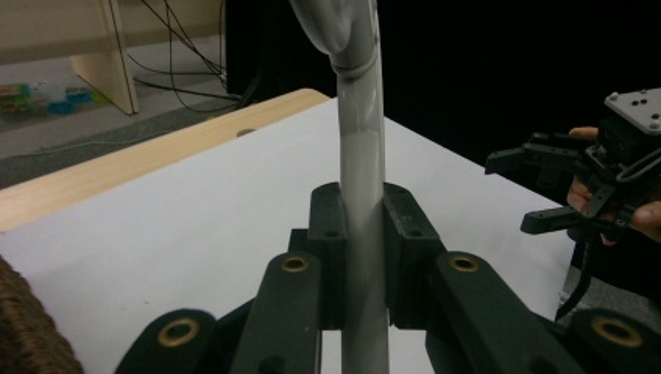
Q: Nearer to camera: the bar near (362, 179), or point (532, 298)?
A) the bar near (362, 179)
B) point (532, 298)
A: A
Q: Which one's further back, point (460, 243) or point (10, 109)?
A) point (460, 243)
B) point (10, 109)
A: B
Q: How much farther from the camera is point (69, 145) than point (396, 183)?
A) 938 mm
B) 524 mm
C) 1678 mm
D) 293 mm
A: A
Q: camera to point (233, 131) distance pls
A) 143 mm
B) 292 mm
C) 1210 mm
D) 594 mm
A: D
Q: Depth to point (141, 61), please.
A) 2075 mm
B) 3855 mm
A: A
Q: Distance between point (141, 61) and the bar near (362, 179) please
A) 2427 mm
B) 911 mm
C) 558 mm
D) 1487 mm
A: A
